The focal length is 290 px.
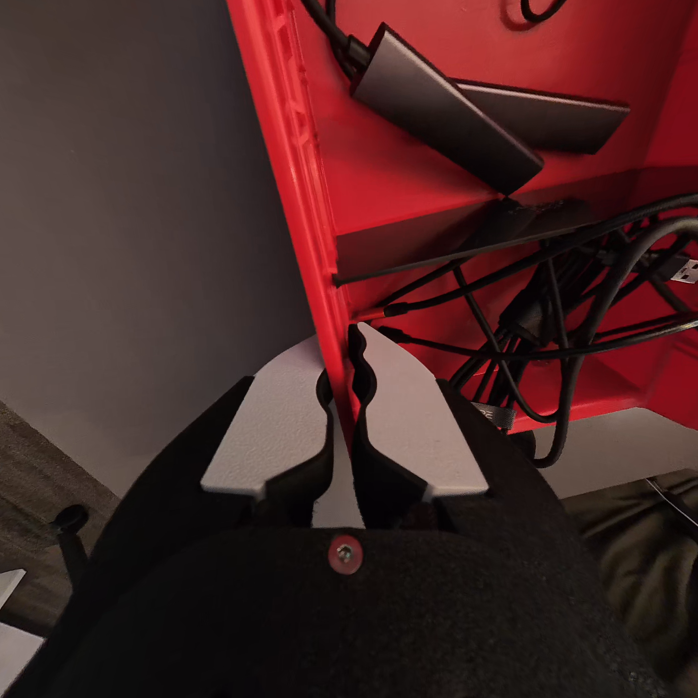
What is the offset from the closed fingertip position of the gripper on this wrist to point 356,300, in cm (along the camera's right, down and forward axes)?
(0.6, -2.2, 4.1)

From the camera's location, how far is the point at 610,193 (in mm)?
136

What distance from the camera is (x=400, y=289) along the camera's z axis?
179 mm

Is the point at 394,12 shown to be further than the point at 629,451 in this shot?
No

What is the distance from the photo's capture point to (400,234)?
0.463ft

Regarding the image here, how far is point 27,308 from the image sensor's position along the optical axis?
0.566 feet

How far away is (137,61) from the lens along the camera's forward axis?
125 mm

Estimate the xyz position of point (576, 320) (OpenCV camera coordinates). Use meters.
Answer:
(0.156, -0.020, 0.200)

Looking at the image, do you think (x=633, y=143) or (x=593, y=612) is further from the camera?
(x=633, y=143)

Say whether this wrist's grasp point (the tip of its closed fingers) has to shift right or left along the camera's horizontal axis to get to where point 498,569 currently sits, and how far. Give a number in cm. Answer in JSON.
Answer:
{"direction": "right", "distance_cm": 2.5}

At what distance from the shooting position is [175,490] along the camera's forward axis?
0.062 m

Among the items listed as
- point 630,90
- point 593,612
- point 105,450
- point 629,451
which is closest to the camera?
point 593,612

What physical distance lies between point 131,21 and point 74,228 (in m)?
0.096

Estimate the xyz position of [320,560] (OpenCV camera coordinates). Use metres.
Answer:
(-0.005, 0.035, 0.049)

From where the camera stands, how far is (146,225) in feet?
0.518

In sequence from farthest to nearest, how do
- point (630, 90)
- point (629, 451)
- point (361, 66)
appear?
1. point (629, 451)
2. point (630, 90)
3. point (361, 66)

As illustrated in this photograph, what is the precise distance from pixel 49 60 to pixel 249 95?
0.080 meters

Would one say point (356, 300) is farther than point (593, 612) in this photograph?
Yes

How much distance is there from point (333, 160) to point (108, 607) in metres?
0.169

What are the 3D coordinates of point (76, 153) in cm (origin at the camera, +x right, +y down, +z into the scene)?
(-12.9, -9.3, 13.9)

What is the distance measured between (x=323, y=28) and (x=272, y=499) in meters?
0.155

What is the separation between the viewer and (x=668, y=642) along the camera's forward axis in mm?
334

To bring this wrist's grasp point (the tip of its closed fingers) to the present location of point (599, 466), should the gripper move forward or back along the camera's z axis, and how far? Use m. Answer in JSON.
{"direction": "forward", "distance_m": 0.197}

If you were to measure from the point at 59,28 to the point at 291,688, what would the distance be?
0.219 m

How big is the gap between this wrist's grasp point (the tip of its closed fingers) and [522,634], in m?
0.117

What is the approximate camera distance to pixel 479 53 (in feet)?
0.428

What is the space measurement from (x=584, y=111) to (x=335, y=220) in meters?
0.126
